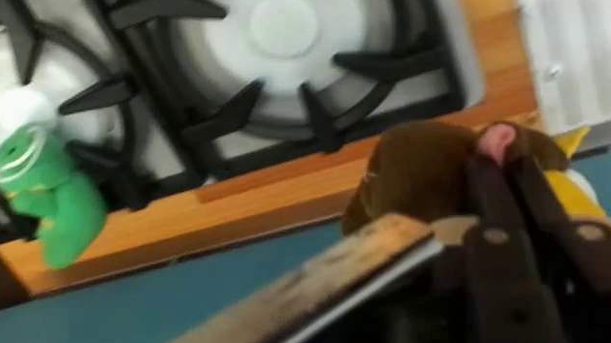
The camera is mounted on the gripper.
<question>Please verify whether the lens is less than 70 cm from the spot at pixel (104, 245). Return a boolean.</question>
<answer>True</answer>
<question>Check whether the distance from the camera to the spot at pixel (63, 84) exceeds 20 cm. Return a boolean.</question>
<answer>True</answer>
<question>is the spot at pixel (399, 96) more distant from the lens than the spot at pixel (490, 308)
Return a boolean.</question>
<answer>True</answer>
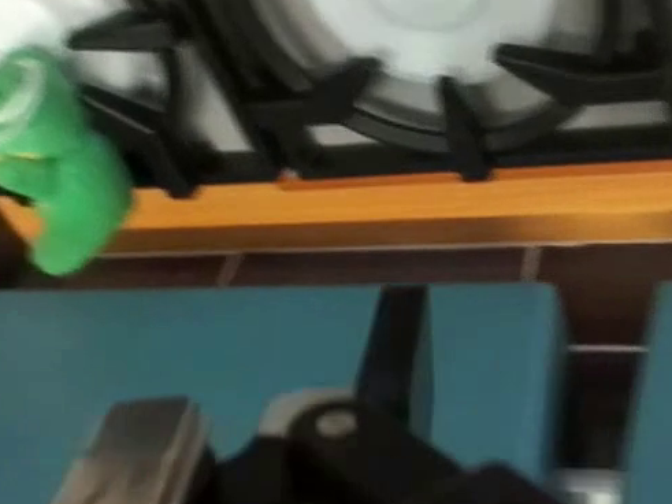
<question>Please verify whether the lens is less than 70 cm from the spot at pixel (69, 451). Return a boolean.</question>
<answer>True</answer>
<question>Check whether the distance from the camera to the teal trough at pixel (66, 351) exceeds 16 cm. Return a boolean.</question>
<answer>True</answer>
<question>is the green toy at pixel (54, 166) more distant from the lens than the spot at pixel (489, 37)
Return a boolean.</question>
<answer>True</answer>
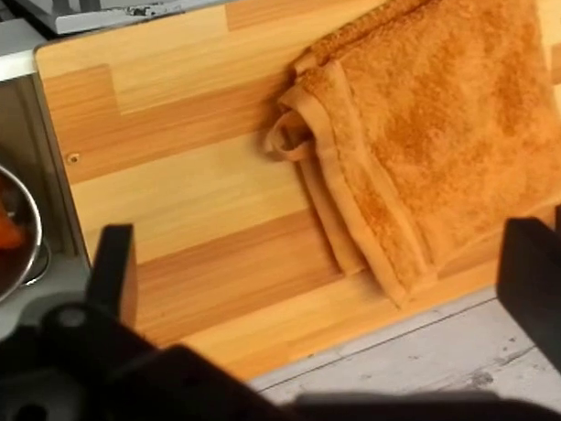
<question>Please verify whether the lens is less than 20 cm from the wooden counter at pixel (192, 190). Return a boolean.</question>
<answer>False</answer>
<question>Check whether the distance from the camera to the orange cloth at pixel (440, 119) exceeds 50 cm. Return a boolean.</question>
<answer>False</answer>
